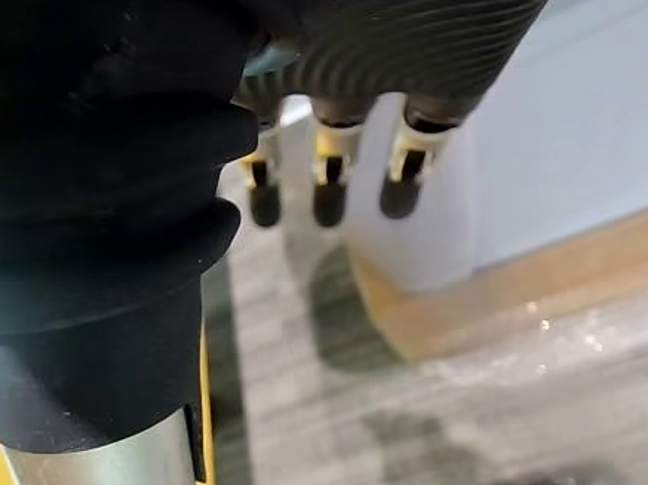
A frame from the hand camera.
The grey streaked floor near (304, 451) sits 23.3 inches from the camera.
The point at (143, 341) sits 2.3 inches from the camera.
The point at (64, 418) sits 2.2 inches from the camera.
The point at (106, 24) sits 1.8 inches from the camera.
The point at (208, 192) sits 2.5 inches from the camera.
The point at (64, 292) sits 1.8 inches from the camera.
